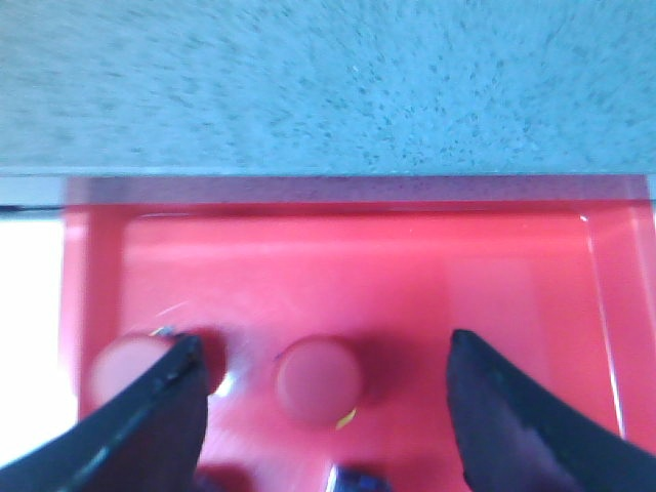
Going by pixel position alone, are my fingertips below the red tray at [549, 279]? Yes.
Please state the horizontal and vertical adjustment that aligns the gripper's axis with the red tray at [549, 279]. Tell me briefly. You'd move 5.2in right and 2.5in down.
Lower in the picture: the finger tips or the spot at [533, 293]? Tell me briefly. The finger tips are lower in the picture.
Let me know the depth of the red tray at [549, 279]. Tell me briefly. I'd estimate 12.2in.
